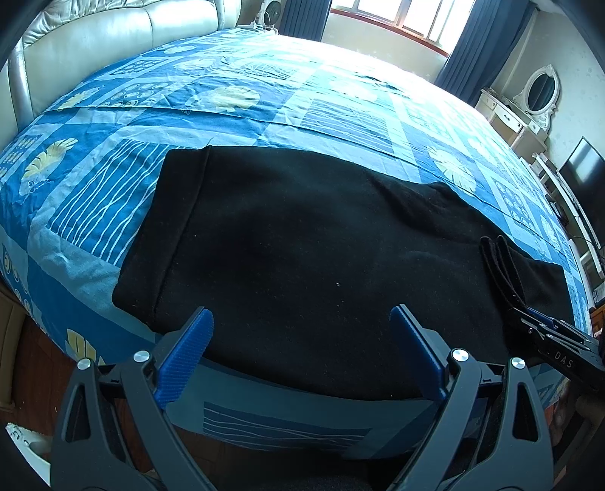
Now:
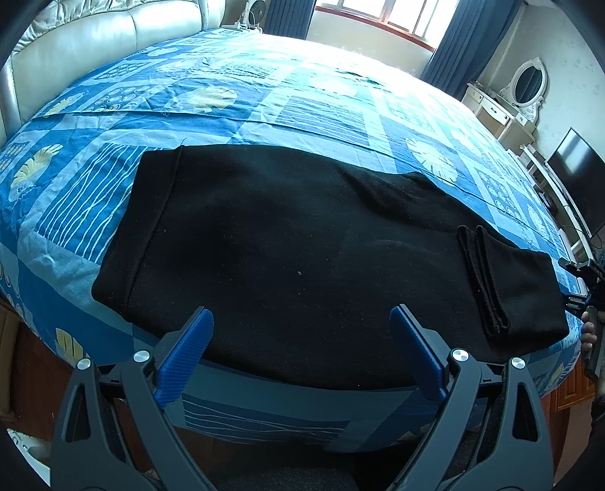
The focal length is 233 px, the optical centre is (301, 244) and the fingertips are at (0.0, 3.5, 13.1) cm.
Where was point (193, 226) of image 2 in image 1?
[224, 231]
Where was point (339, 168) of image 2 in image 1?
[370, 177]
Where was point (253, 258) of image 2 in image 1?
[287, 268]
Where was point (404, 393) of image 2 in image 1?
[423, 403]
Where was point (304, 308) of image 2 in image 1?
[340, 319]
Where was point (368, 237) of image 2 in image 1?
[401, 248]
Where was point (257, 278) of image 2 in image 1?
[293, 288]
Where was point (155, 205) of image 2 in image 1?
[182, 207]
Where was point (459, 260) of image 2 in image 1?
[481, 272]
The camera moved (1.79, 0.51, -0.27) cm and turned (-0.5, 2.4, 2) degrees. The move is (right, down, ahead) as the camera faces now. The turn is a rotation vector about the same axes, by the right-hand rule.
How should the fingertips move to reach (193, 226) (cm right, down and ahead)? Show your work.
Match in image 1: (224, 231)
Lens distortion: too large to triangulate
Depth ≈ 15.0 cm
Right of the camera ≈ -7.6 cm
Down from the camera ≈ -1.2 cm
Offset = (right, down, depth) - fingertips = (-7.6, -1.2, 15.0) - (0.0, 3.5, 13.1) = (-7.6, -4.7, 1.9) cm
Between the fingers? no
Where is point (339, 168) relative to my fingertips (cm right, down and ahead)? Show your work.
Match in image 1: (370, 177)
Lens distortion: too large to triangulate
Depth ≈ 21.2 cm
Right of the camera ≈ 3.6 cm
Down from the camera ≈ -7.2 cm
Offset = (right, down, depth) - fingertips = (3.6, -7.2, 21.2) - (0.0, 3.5, 13.1) = (3.6, -10.7, 8.1) cm
Between the fingers? no
